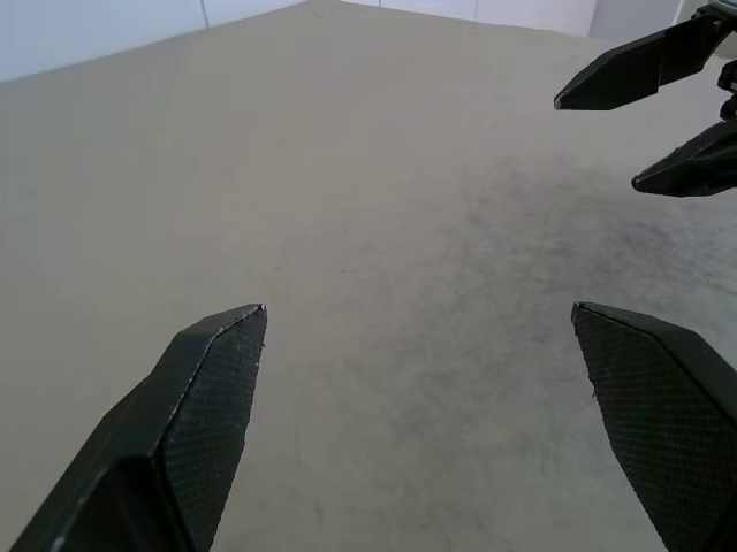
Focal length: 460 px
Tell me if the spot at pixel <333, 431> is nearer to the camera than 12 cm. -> No
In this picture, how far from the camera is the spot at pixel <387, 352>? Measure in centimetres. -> 18.0 cm
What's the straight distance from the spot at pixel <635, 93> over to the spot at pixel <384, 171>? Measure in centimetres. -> 13.7 cm
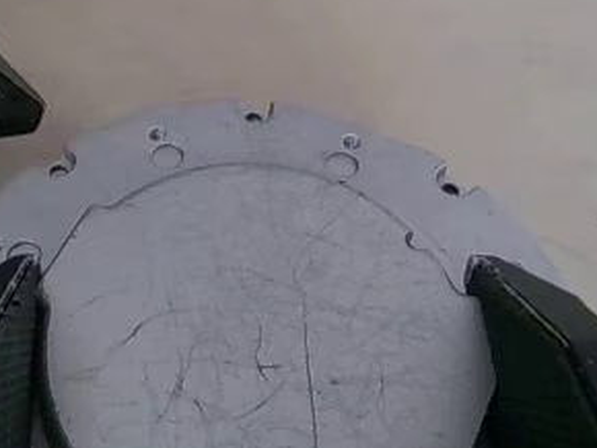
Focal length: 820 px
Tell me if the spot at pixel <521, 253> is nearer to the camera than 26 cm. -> Yes
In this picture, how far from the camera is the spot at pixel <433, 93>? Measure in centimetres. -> 17.7 cm
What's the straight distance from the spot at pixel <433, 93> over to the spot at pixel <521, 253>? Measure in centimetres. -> 7.2 cm
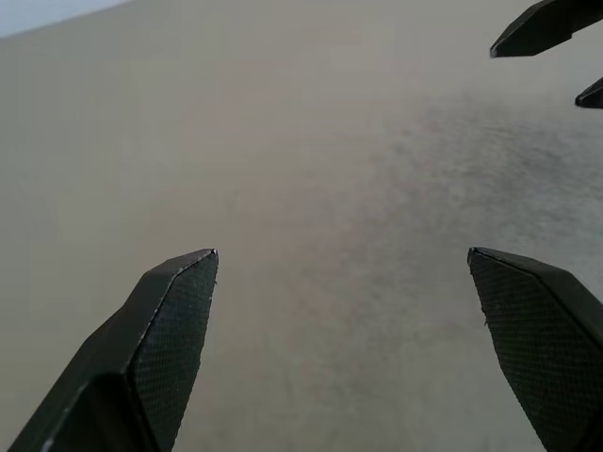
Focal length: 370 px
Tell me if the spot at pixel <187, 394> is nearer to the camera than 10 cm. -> Yes
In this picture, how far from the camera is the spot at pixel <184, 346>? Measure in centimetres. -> 7.6 cm
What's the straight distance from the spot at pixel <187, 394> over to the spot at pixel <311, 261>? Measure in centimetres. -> 10.7 cm
